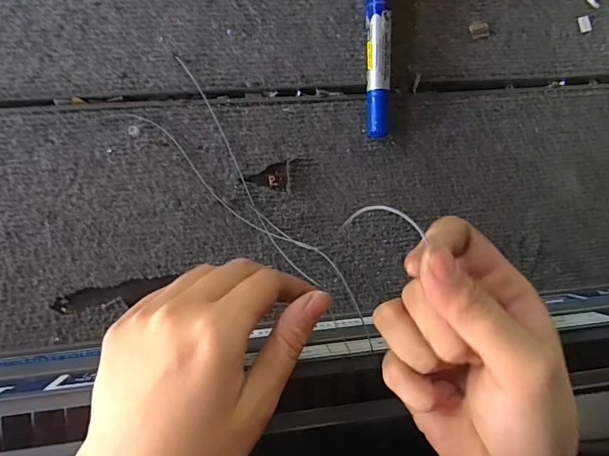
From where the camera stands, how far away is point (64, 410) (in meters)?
0.213

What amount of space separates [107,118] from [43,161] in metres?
0.054

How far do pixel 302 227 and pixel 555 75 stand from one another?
0.245 meters

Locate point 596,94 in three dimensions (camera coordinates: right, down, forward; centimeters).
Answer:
(24.3, -11.2, 35.3)

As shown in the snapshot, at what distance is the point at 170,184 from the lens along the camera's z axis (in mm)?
306

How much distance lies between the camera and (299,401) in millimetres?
232

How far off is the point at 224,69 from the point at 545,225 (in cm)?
28.6

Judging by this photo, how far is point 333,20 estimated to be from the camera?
323 millimetres

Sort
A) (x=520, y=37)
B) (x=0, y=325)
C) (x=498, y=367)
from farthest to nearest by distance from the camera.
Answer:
(x=520, y=37)
(x=0, y=325)
(x=498, y=367)

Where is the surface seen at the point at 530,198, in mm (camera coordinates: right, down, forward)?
(186, -24, 348)

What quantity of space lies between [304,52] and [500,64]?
15.9cm

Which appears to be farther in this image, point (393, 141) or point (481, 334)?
point (393, 141)

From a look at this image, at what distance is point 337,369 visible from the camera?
0.734 feet

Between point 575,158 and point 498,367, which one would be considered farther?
point 575,158

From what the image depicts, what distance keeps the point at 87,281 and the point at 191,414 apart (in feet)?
0.576

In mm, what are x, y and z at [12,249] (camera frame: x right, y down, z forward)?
(-205, 15, 294)

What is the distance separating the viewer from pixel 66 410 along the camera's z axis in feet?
0.699

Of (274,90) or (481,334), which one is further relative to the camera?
(274,90)

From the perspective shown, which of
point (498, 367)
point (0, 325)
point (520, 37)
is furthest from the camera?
point (520, 37)

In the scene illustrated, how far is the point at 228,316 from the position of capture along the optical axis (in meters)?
0.179

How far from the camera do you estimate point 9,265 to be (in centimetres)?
29.3

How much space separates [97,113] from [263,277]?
190 millimetres

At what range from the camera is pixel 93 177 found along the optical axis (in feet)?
0.984
